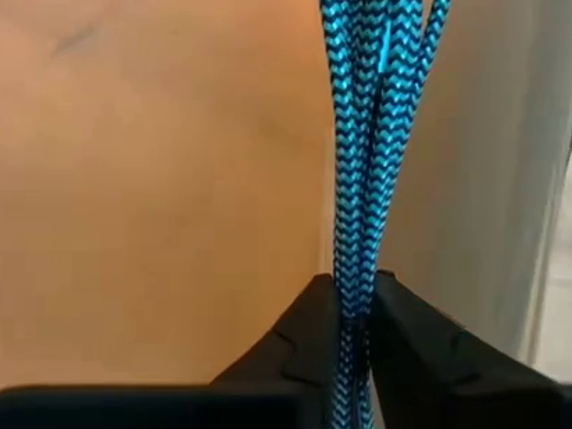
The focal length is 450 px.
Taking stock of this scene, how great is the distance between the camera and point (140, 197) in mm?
109

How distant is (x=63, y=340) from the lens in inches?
4.16

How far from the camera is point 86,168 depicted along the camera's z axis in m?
0.102

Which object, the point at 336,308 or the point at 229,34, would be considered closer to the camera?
the point at 336,308

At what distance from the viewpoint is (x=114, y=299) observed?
0.360 ft

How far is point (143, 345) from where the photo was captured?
116 millimetres

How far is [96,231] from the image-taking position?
106 millimetres

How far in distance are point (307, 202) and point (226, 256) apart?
0.095ft

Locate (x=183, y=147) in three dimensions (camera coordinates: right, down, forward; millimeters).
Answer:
(-25, -17, 113)

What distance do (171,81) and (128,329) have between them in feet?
0.202

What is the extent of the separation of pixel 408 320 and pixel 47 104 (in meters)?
0.085

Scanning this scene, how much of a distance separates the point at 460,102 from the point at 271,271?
0.084m

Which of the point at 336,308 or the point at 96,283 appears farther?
the point at 96,283

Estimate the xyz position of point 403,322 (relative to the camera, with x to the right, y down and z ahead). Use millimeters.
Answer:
(20, 19, 77)

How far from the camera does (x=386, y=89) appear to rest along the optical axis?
8.5 centimetres

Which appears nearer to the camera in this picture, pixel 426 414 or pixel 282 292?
pixel 426 414

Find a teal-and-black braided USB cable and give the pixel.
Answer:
(361, 143)

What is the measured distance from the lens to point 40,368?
10.4 cm
